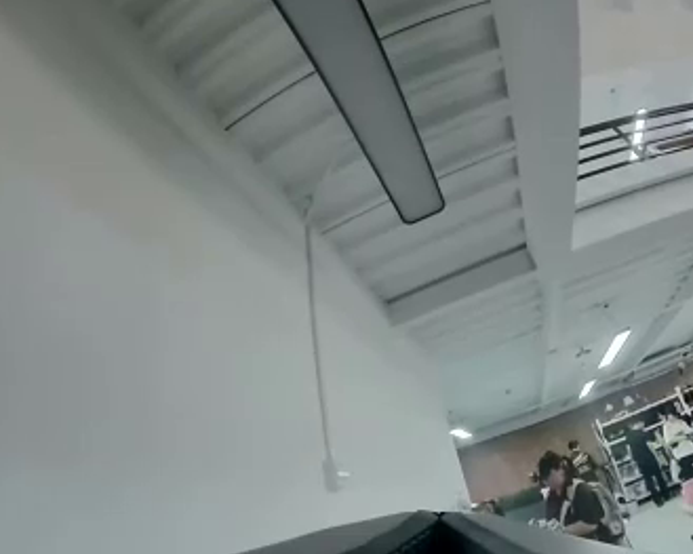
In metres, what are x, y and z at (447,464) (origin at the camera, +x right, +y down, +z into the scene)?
(0.722, 1.431, 2.063)

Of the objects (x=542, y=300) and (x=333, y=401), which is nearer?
(x=333, y=401)

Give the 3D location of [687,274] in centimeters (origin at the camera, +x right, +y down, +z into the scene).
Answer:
(412.6, -29.5, 256.4)

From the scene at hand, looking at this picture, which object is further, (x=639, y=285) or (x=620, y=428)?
(x=620, y=428)

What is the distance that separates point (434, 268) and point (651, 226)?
163.2cm

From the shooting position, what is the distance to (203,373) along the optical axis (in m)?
0.75

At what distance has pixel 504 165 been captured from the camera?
1.63m

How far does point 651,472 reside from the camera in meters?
2.59

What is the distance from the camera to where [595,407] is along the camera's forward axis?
11.328ft

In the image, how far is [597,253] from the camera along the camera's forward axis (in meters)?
1.82

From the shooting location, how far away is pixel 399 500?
1.19 m

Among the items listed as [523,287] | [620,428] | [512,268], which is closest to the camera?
[512,268]

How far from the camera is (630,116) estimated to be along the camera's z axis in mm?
2418

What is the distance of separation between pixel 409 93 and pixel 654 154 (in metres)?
2.73

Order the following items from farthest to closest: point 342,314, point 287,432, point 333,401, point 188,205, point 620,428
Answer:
point 620,428
point 342,314
point 333,401
point 188,205
point 287,432

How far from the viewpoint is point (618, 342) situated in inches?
119.45

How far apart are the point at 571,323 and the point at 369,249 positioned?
2.79m

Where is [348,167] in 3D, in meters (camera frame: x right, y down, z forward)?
(-0.002, -0.540, 1.612)

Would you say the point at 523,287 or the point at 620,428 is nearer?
the point at 523,287

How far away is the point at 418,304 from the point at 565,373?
9.384 ft

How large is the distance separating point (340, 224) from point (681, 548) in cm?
458.7

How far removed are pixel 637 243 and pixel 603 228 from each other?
355 mm

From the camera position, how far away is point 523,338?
3.23 m
